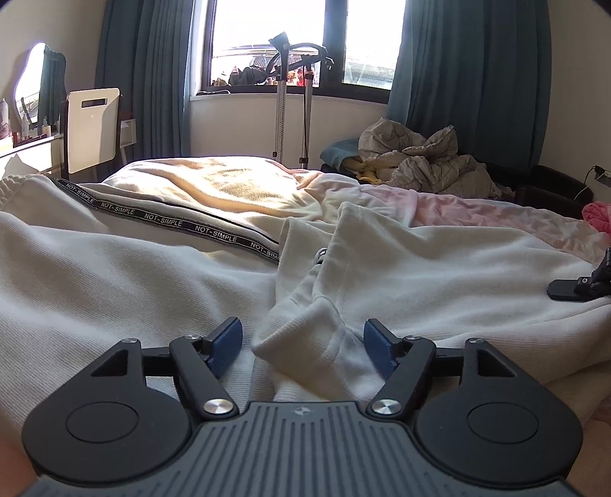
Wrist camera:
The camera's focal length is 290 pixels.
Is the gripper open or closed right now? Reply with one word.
Open
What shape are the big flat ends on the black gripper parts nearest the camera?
They are rounded, like discs.
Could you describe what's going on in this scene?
A black gripper is reaching toward pale, rumpled fabric spread across what looks like a bed. Behind it are a window with dark blue-grey curtains, a metal stand, a white-backed chair and a heap of crumpled bedding. Daylight comes in through the window.
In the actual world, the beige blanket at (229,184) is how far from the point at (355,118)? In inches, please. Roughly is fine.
53 inches.
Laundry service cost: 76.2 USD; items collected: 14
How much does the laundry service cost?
The laundry service costs 76.2 USD.
